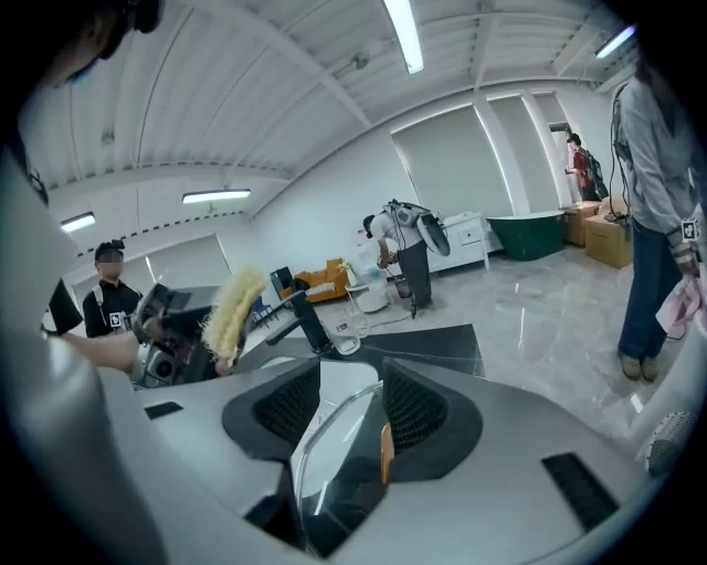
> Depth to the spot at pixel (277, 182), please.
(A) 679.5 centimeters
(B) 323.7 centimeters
(B) 323.7 centimeters
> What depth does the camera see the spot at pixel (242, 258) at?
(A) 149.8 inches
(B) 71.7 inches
(A) 149.8 inches
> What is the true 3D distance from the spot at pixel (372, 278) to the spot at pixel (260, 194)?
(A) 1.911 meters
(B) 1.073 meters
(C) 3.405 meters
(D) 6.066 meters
(C) 3.405 meters
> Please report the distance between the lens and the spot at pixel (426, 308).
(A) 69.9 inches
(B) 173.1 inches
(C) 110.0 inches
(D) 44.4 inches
(A) 69.9 inches
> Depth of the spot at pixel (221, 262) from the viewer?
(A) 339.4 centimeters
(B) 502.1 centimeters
(A) 339.4 centimeters
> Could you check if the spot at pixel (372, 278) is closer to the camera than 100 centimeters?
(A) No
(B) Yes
(A) No
